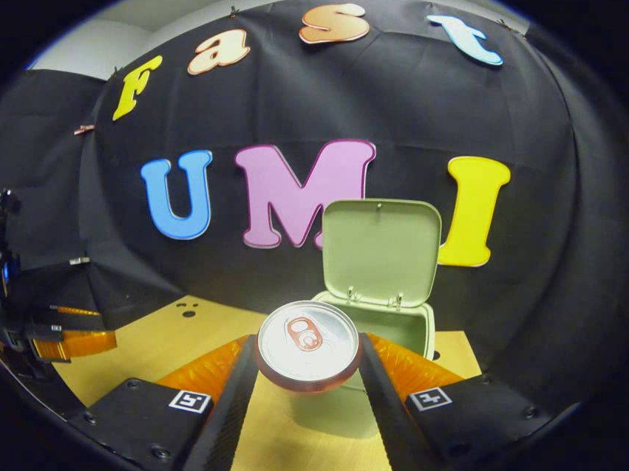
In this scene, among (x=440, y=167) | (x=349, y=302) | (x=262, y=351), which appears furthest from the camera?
(x=440, y=167)

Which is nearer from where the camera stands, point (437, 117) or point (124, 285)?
point (437, 117)

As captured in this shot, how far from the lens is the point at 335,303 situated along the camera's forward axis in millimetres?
411

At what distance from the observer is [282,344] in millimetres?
120

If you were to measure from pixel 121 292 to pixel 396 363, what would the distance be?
1.099m

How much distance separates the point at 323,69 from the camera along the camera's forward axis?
452mm

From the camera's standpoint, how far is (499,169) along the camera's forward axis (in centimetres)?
40.0

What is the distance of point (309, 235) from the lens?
598 millimetres

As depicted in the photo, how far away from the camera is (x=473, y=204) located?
1.479 ft

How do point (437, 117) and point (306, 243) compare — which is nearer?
point (437, 117)

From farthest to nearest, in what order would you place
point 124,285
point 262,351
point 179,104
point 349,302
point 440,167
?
point 124,285 → point 179,104 → point 440,167 → point 349,302 → point 262,351

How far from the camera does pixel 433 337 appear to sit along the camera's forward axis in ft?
0.842

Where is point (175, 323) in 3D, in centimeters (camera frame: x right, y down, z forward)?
(-48.9, 35.4, 68.0)

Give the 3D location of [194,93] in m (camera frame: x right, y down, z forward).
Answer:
(-0.357, -0.494, 0.525)

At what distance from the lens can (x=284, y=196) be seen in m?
0.576

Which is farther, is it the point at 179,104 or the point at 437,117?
the point at 179,104

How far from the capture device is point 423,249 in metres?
0.339

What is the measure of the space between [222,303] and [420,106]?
3.151 feet

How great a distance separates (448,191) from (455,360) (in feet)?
1.660

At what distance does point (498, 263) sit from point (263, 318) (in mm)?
762

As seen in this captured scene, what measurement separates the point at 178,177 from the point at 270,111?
1.161 feet

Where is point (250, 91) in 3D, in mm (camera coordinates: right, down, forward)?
(-166, -443, 510)

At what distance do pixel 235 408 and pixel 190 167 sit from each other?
69.4 cm
